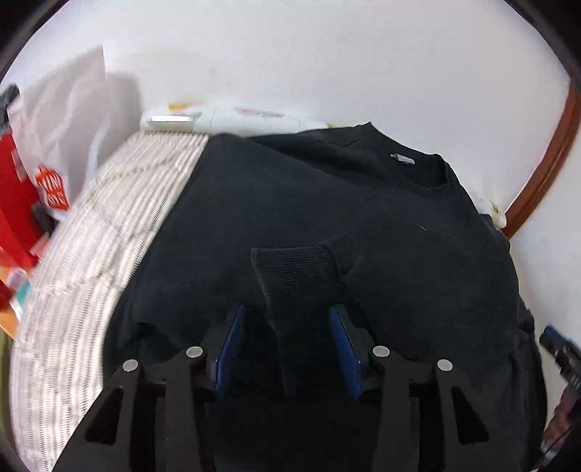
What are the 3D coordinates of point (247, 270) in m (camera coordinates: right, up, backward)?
(-0.024, -0.011, -0.133)

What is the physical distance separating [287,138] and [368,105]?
0.549 ft

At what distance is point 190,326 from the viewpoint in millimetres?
109

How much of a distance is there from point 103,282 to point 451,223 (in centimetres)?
41.4

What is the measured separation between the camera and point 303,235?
16.5 centimetres

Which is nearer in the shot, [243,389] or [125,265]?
[243,389]

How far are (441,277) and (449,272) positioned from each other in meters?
0.021

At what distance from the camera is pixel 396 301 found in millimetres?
151

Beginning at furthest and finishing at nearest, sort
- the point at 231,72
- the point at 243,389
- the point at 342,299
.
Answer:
1. the point at 231,72
2. the point at 342,299
3. the point at 243,389

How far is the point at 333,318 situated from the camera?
10.7 centimetres

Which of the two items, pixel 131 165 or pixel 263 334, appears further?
pixel 131 165

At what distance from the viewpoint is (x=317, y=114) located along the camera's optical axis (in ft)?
0.982

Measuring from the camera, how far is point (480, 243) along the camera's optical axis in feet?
0.854

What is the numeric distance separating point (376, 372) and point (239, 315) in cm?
6.5

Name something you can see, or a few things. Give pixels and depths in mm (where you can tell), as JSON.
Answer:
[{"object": "white shopping bag", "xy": [62, 119]}, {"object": "red bag", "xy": [15, 188]}, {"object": "ribbed sleeve cuff", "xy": [294, 272], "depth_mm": 131}, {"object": "black sweatshirt", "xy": [327, 203], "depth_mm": 191}]

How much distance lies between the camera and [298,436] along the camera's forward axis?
0.088 meters

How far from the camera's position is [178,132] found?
0.851 feet

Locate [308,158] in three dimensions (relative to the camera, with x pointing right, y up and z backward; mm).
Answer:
(25, 110, -248)
